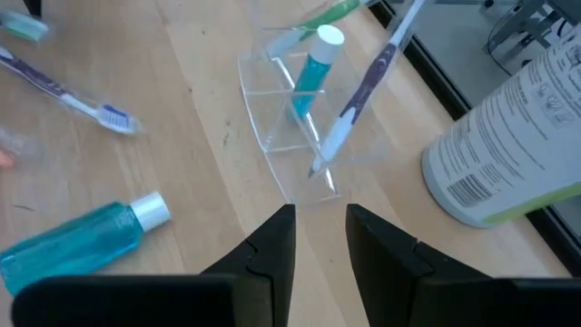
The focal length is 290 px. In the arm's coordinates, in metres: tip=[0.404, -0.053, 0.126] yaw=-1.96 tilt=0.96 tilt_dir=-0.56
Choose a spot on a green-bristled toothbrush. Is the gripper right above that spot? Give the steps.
Green-bristled toothbrush: pixel (293, 36)
Spot straight below the gripper: (265, 283)
Error right in the image ≈ 0.003 m
Error up in the image ≈ 0.191 m
Image right, in the arm's axes = (cos(yaw), sin(yaw)) = (cos(-1.96), sin(-1.96)) = (-0.379, -0.925)
Image up, in the arm's axes = (-sin(yaw), cos(yaw)) = (0.925, -0.379)
Move = error right * image right + error up * image up = 0.003 * (-0.379, -0.925) + 0.191 * (0.925, -0.379) = (0.176, -0.075) m
New position = tip + move = (0.404, -0.053) + (0.176, -0.075) = (0.580, -0.128) m
Distance to move = sqrt(0.176^2 + (-0.075)^2) = 0.191 m
Lined up (within 0.02 m)? 0.191 >= 0.02, so no
